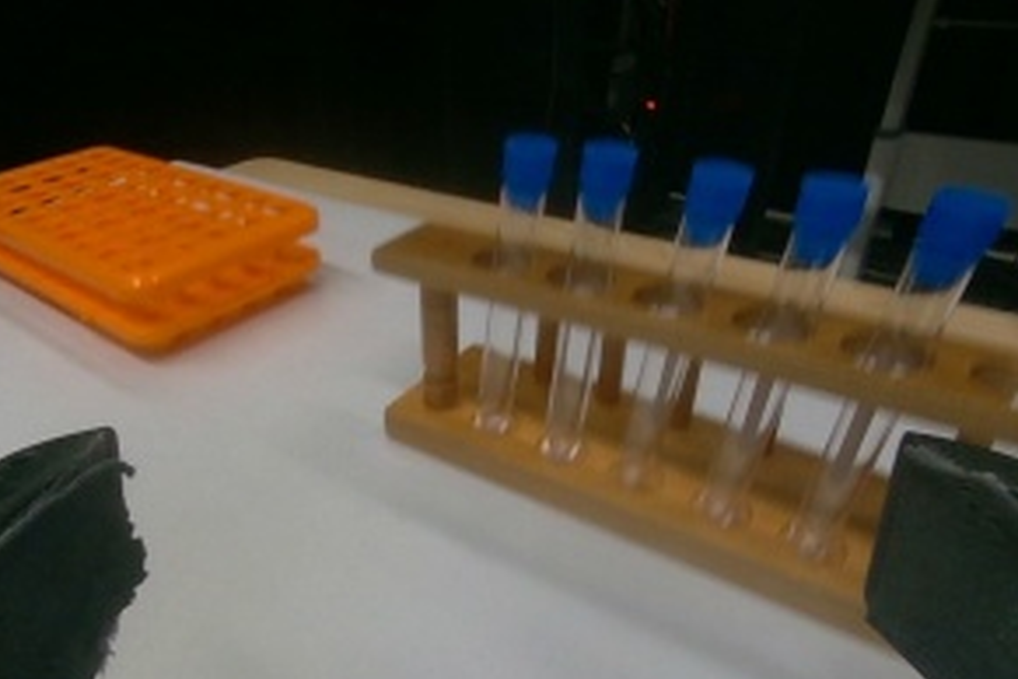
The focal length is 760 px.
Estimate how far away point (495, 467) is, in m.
0.291
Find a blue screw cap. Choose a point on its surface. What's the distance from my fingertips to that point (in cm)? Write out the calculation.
Where the fingertips would meet: pixel (478, 460), depth ≈ 11.2 cm
Blue screw cap: pixel (834, 194), depth ≈ 18.8 cm
Forward = object depth - fingertip depth = 18.8 - 11.2 = 7.6 cm
Right of the fingertips ≈ 9.4 cm
Down from the fingertips ≈ -6.1 cm
Straight-line distance = sqrt(forward^2 + right^2 + down^2) = sqrt(7.6^2 + 9.4^2 + (-6.1)^2) = 13.5 cm
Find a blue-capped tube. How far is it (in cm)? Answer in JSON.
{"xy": [606, 169], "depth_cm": 22.4}
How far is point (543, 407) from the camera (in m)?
0.309
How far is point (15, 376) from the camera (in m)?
0.384
